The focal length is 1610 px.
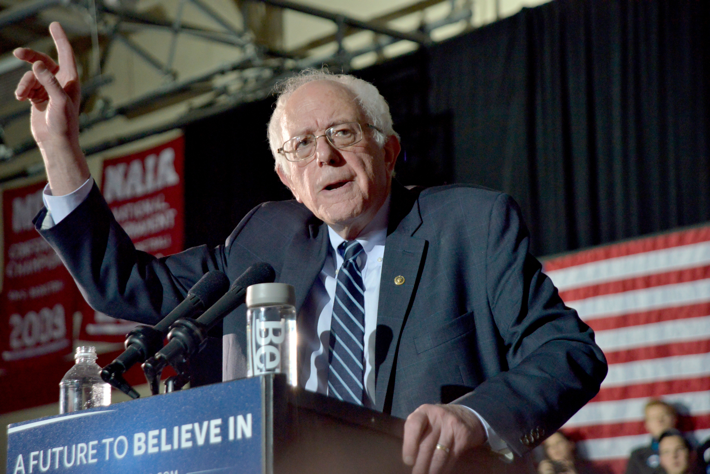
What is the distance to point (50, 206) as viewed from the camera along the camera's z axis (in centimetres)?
308

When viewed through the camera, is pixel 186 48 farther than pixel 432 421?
Yes

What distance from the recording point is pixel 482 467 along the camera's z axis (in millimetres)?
2236

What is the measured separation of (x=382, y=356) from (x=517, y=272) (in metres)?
0.29

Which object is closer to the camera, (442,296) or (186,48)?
(442,296)

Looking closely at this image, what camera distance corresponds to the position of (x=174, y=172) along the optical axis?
13.3 metres

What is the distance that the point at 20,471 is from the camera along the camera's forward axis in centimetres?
225

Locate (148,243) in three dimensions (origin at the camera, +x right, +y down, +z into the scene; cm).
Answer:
(-170, 5, 1329)

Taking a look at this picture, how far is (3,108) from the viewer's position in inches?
653

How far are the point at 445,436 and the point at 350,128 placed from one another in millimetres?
1652

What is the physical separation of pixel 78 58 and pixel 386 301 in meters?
13.9

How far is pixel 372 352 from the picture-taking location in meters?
3.04

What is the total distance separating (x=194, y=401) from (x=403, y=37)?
9.64 meters

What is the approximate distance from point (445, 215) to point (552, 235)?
5952 millimetres

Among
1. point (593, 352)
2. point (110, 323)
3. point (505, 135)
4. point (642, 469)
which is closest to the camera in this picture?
point (593, 352)

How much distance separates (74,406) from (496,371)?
823mm

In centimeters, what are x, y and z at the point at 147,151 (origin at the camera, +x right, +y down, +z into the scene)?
(-177, -73, 1373)

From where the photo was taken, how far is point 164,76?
43.2 feet

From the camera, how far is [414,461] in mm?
1988

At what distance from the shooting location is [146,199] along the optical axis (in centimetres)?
1357

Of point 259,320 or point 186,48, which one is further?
point 186,48

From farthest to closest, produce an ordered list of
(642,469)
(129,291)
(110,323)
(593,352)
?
(110,323), (642,469), (129,291), (593,352)

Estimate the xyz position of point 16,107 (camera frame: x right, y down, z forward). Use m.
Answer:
(-3.36, -1.28, 15.97)
